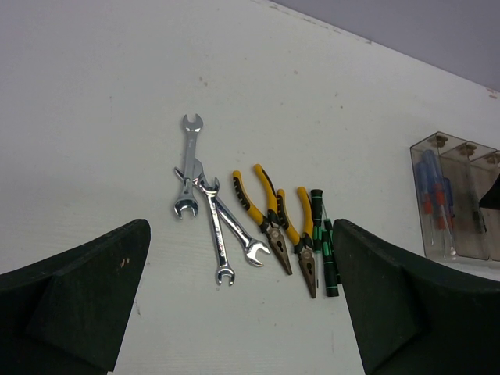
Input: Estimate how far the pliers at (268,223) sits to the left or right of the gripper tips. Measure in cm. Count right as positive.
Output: +2.9
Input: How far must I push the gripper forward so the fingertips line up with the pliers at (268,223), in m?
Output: 0.154
